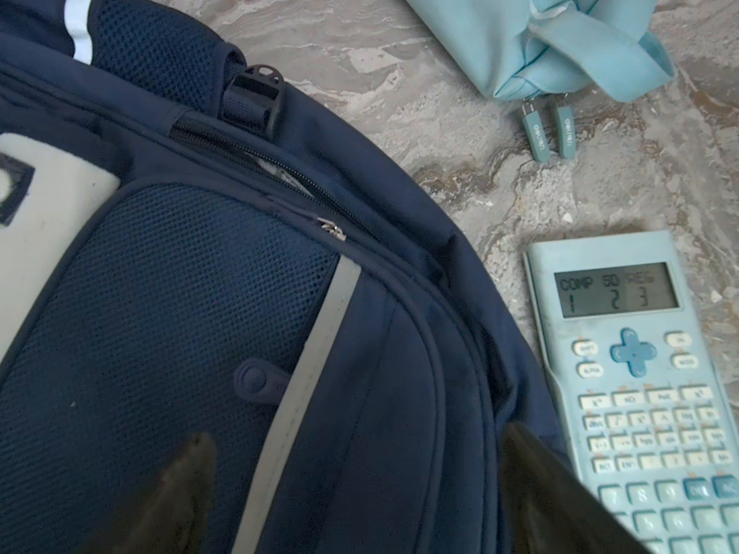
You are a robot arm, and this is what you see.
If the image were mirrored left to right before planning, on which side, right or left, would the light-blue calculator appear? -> Left
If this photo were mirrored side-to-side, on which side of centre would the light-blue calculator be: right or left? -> Left
